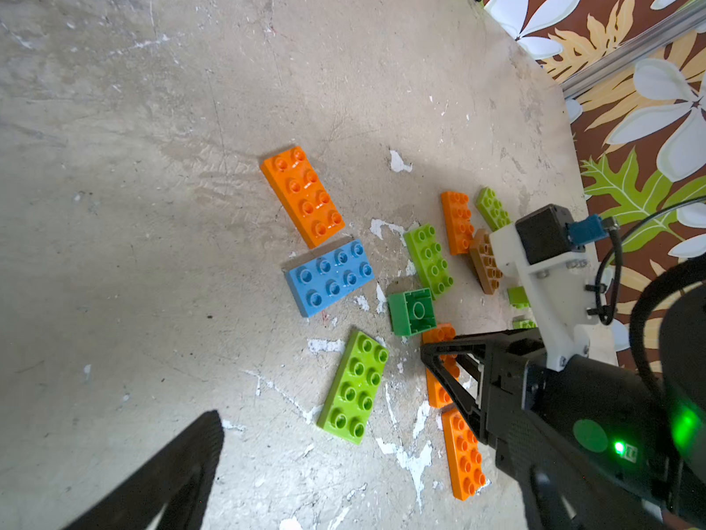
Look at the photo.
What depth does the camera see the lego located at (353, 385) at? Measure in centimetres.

The depth is 20.4 cm.

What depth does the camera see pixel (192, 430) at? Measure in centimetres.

The depth is 8.6 cm.

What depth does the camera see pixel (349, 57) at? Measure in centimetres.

The depth is 27.3 cm.

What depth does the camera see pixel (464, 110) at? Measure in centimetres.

The depth is 37.6 cm.

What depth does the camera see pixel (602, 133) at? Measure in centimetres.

The depth is 64.1 cm.

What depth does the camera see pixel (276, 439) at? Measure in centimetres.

The depth is 18.2 cm.

